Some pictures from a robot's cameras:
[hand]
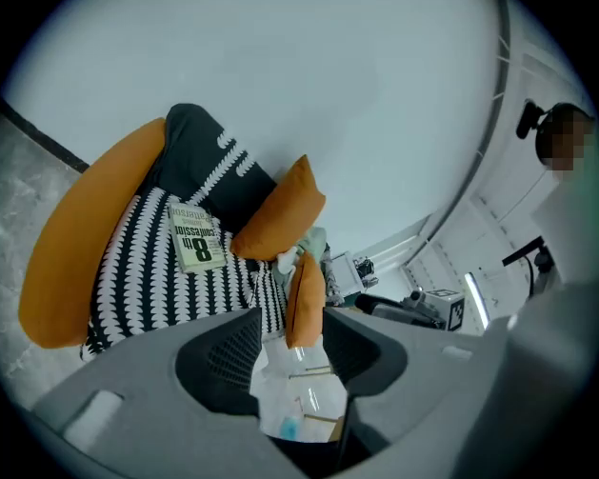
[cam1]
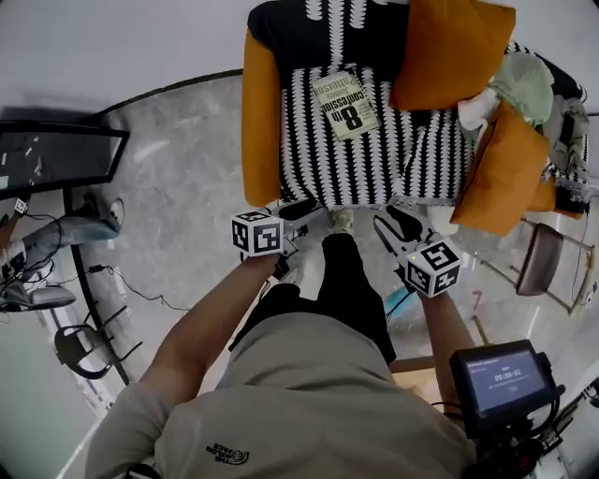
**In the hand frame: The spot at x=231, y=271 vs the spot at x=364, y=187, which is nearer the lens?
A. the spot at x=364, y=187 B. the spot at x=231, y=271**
B

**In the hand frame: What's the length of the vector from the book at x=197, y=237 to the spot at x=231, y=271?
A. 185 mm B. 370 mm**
A

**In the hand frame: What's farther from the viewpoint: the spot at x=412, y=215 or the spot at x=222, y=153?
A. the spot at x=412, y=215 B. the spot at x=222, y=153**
A

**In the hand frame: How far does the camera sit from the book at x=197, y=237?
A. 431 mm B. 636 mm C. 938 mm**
A

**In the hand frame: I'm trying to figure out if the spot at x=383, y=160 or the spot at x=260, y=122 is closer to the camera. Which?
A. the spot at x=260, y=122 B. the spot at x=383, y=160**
A

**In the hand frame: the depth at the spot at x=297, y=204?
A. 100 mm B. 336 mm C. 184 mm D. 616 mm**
D

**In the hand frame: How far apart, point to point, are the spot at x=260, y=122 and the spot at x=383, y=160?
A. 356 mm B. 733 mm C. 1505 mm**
B

